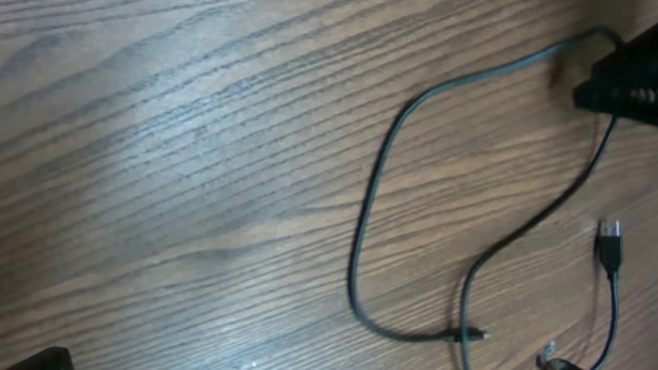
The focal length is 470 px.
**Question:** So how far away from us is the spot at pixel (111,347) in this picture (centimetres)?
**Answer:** ~24.8 centimetres

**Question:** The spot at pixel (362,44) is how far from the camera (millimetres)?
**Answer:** ~291 millimetres

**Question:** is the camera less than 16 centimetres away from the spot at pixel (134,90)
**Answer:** no

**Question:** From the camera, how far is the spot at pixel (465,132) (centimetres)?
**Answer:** ~32.8 centimetres

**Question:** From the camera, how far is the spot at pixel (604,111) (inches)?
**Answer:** ~13.0 inches

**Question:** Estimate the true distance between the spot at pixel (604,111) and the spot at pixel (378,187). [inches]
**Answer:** ~6.6 inches

